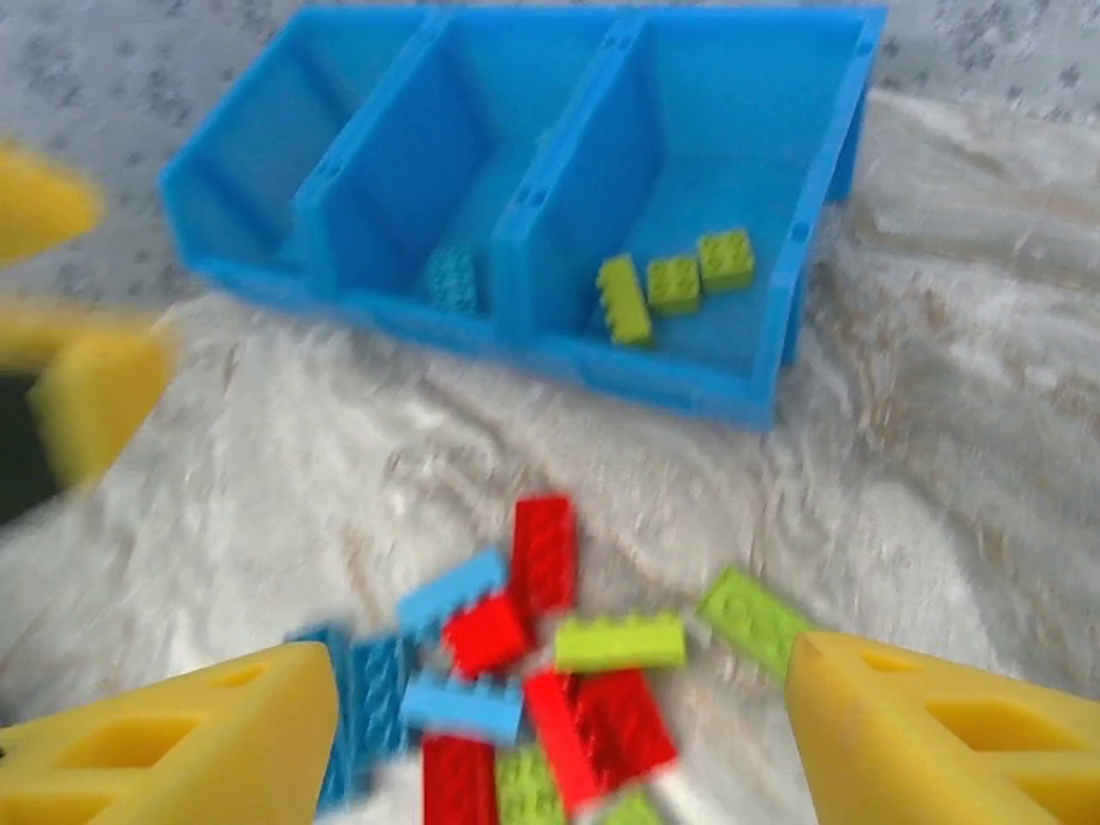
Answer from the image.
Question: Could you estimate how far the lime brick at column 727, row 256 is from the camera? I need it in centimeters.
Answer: 43 centimeters from the camera.

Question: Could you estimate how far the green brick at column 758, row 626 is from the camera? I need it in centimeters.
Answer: 34 centimeters from the camera.

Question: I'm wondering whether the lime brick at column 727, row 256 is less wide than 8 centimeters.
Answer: Yes

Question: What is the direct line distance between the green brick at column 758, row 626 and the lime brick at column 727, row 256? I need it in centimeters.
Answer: 23 centimeters or so.

